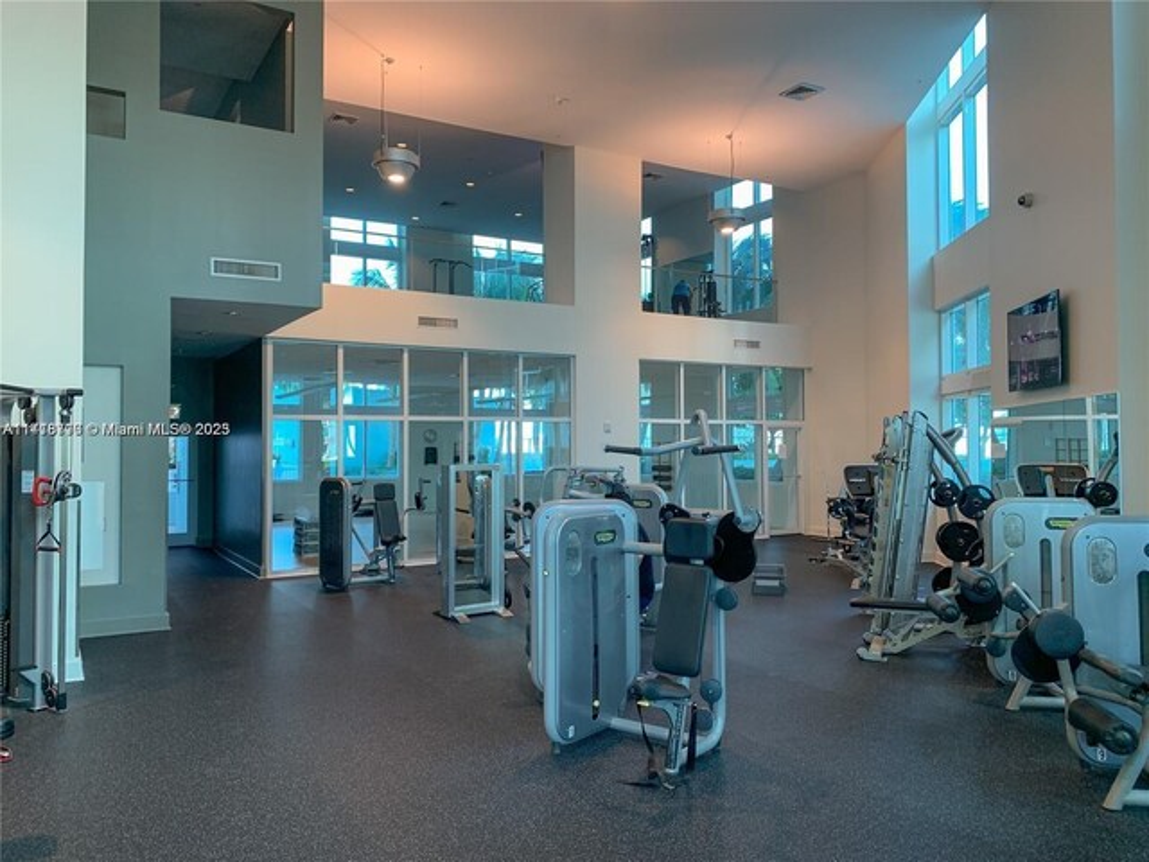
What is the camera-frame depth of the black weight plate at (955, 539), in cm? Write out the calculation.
Edge pixels: (935, 542), (982, 542)
Physical span across the view ~ 33.1 cm
Span in the image = 982 - 935 = 47 px
Focal length ~ 800 px
Depth = focal length * physical span / span in the image = 800 * 33.1 / 47 = 563.4 cm
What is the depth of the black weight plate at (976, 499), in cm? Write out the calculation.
Edge pixels: (984, 486), (962, 515)
Physical span across the view ~ 27.1 cm
Span in the image = sqrt((984 - 962)**2 + (515 - 486)**2) = 36 px
Depth = focal length * physical span / span in the image = 800 * 27.1 / 36 = 602.2 cm
